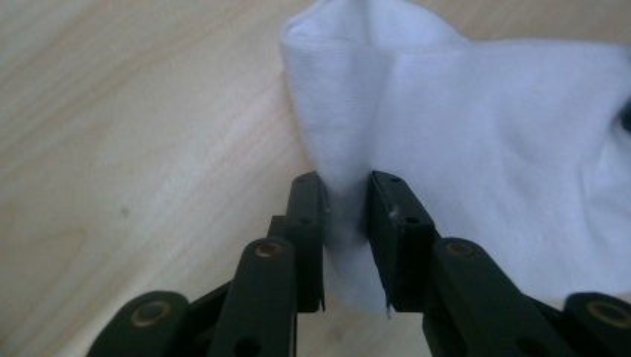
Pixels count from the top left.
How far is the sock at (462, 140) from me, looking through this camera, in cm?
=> 10.0 centimeters.
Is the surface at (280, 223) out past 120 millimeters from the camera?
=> No.
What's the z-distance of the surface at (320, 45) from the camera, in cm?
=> 8.8 centimeters.
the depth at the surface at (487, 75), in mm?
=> 99 millimeters.
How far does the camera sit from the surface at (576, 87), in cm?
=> 10.0 centimeters.
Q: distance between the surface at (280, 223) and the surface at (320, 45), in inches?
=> 1.9 inches.
